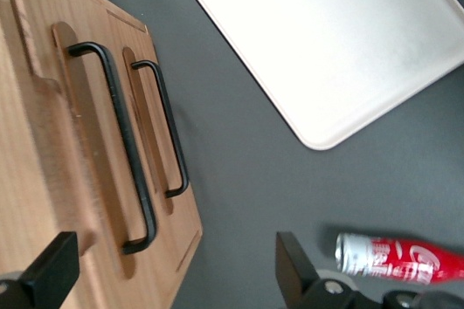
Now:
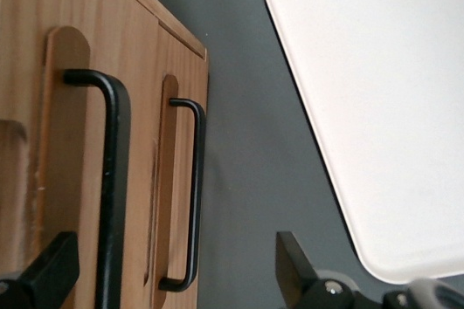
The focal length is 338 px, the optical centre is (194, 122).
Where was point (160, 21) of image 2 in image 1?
[107, 10]
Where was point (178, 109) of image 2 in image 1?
[139, 71]
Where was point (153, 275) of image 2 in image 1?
[159, 188]
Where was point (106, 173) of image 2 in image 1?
[112, 95]
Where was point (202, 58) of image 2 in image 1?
[144, 32]
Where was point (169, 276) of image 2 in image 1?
[170, 188]
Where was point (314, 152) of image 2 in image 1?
[248, 77]
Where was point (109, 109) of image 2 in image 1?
[103, 60]
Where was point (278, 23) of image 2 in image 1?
out of view
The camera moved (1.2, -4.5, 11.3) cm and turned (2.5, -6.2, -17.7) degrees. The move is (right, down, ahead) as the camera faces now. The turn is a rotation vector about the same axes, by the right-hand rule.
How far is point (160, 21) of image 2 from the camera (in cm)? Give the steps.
In image 1: (107, 10)
Lens distortion: small
Corrected for the turn = (107, 10) rotated by (-2.5, 6.2, 17.7) degrees = (180, 13)
Parallax in x = 180 − 160 = 20 px
Pixels from centre = 180 − 194 = -14 px
Depth = (focal length × move right − pixels from centre × move ahead) / parallax = (338 × 1.2 − (-14) × 11.3) / 20 = (405.6 − (-158.2)) / 20 = 563.8 / 20 = 28.2 cm
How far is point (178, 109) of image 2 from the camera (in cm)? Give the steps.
In image 1: (139, 71)
Lens distortion: small
Corrected for the turn = (139, 71) rotated by (-2.5, 6.2, 17.7) degrees = (191, 78)
Parallax in y = 78 − 109 = -31 px
Pixels from centre = 78 − 122 = -44 px
Depth = (focal length × move down − pixels from centre × move ahead) / parallax = (338 × (-4.5) − (-44) × 11.3) / (-31) = (-1521 − (-497.2)) / (-31) = -1023.8 / (-31) = 33.0 cm
